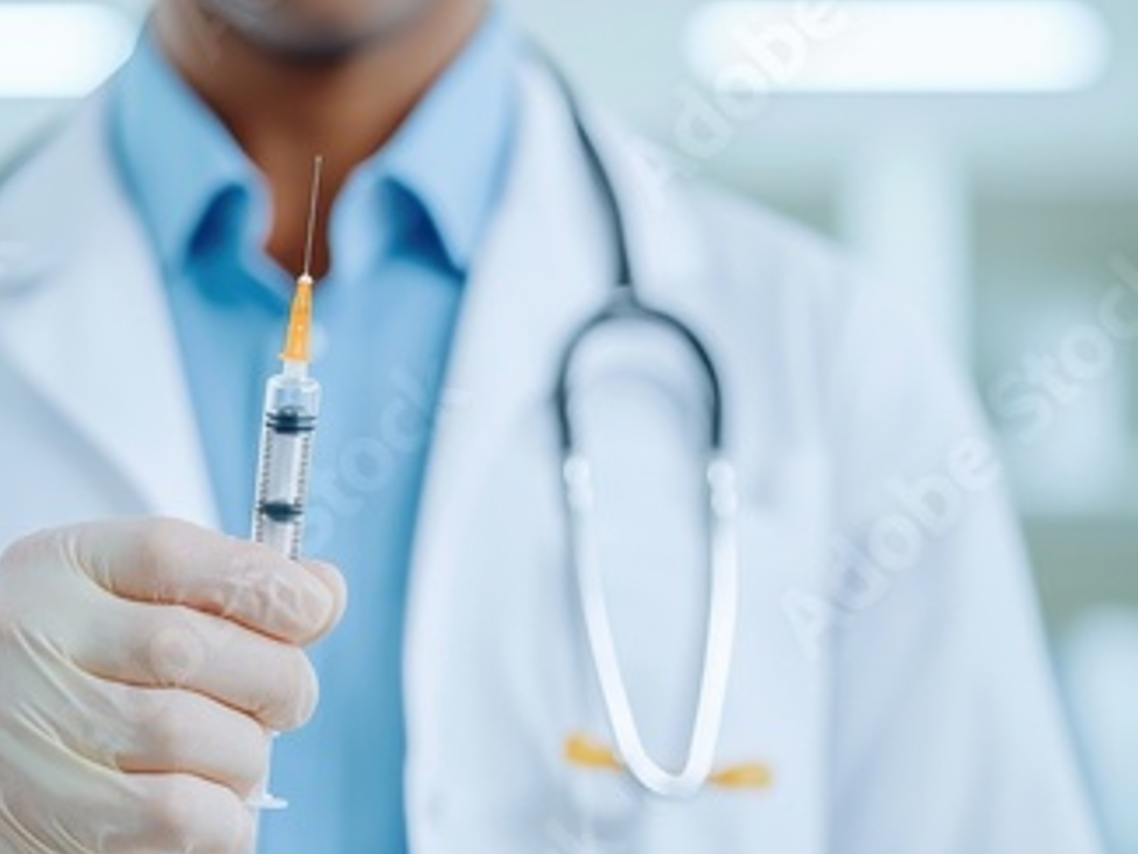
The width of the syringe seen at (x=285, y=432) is 1.4 cm.
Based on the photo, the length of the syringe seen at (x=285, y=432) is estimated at 18.4 cm.
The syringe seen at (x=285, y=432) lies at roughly 99.0 cm from the camera.
